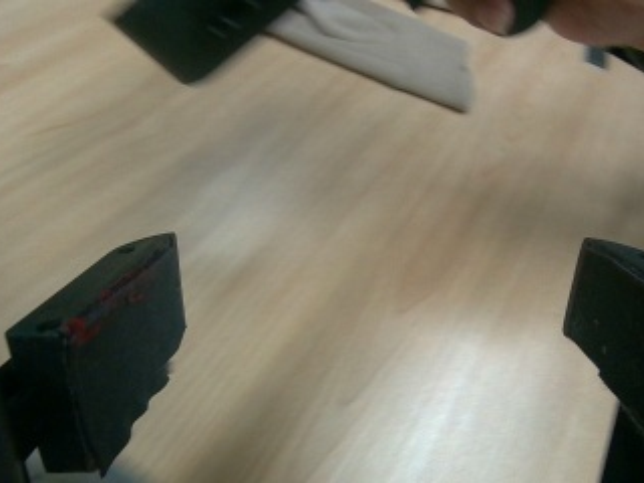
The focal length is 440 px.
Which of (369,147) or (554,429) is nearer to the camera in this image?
(554,429)

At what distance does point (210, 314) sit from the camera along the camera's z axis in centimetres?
21.5

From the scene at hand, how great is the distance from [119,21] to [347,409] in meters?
0.176

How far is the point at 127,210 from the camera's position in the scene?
9.26 inches

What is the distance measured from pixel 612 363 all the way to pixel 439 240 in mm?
190

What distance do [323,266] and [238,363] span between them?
6.8 cm

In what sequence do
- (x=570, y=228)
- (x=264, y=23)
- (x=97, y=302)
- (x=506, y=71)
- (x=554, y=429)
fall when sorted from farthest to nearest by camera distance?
(x=506, y=71) → (x=570, y=228) → (x=554, y=429) → (x=264, y=23) → (x=97, y=302)

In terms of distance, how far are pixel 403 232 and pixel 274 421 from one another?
13.0 cm

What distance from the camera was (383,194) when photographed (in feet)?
0.898

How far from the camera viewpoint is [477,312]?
0.243 metres

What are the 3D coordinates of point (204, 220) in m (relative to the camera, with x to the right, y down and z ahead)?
(-0.064, -0.012, 0.241)

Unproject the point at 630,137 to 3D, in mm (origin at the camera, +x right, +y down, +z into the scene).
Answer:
(255, -85, 350)

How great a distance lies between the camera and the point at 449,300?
24.4 cm

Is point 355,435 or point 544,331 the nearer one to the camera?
point 355,435

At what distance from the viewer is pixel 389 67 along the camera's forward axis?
336 mm

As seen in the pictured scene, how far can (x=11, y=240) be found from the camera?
21.6 centimetres

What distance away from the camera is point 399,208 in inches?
10.65

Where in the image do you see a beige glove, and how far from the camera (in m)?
(381, 45), 0.348 m
